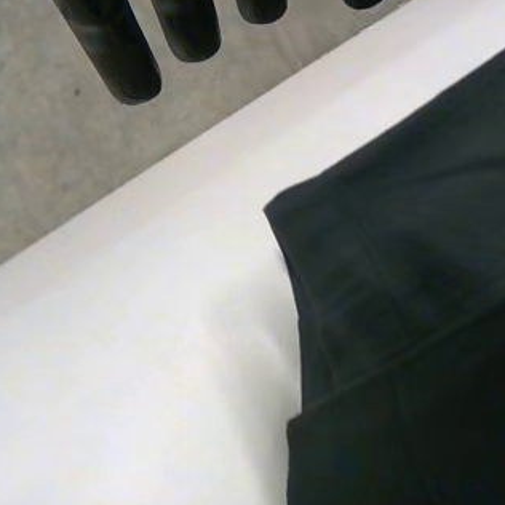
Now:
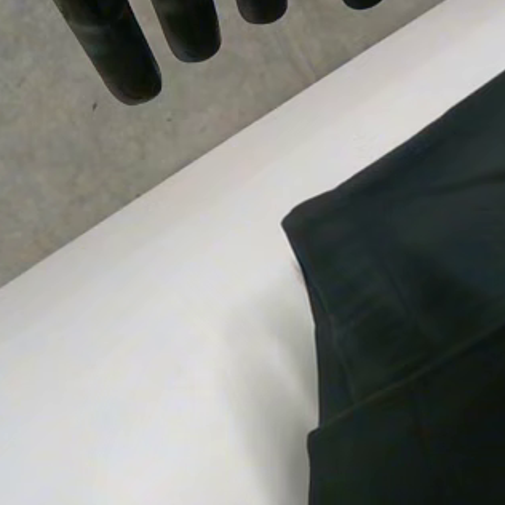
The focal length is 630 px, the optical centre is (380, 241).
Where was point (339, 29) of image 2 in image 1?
[326, 15]
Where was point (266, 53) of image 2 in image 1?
[252, 38]
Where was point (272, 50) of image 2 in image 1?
[258, 35]
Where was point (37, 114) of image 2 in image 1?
[18, 100]
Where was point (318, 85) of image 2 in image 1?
[305, 71]
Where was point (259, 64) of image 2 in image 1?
[245, 50]
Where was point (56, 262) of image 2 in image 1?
[40, 251]
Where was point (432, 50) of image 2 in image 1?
[419, 35]
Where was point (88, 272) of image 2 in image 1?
[72, 260]
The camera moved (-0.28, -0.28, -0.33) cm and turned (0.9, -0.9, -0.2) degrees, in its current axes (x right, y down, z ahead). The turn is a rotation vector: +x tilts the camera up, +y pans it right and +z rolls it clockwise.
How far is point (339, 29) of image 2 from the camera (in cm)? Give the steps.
Same point in image 1: (326, 15)
Lens distortion: small
Without the rotation = (326, 15) rotated by (-0.9, 0.9, 0.2) degrees = (337, 26)
Parallax in y = 26 − 29 = -3 px, too small to triangulate
Estimated depth ≈ 70.0 cm
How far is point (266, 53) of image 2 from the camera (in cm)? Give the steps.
Same point in image 1: (252, 38)
Lens distortion: small
Without the rotation = (252, 38) rotated by (-0.9, 0.9, 0.2) degrees = (264, 49)
Parallax in y = 49 − 53 = -4 px, too small to triangulate
Estimated depth ≈ 67.5 cm
